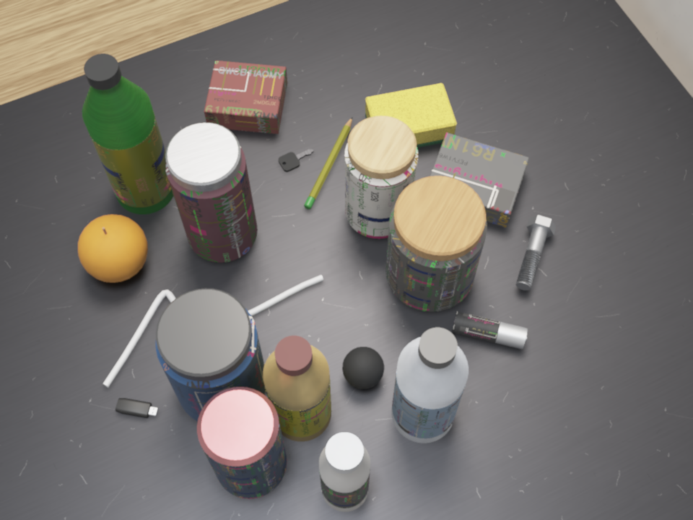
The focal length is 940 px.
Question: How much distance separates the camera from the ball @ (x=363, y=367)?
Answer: 86.4 centimetres

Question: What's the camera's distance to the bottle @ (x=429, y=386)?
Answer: 75.5 centimetres

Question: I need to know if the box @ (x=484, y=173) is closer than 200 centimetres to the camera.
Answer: yes

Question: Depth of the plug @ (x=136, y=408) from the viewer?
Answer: 87.8 centimetres

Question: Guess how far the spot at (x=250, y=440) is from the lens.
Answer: 74.8 centimetres

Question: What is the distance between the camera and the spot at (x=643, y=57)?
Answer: 107.6 centimetres

